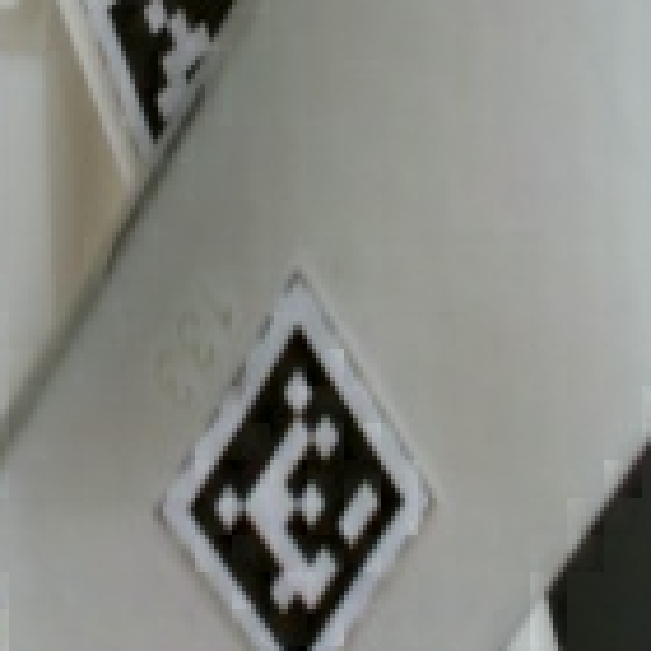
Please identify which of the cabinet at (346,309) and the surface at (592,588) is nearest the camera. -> the cabinet at (346,309)
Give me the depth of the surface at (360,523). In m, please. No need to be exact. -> 0.09 metres
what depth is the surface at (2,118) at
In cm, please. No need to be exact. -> 11 centimetres
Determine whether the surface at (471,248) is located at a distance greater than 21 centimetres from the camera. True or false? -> false
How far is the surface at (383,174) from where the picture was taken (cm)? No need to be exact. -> 9 centimetres
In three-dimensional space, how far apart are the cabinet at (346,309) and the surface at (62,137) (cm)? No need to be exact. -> 5 centimetres
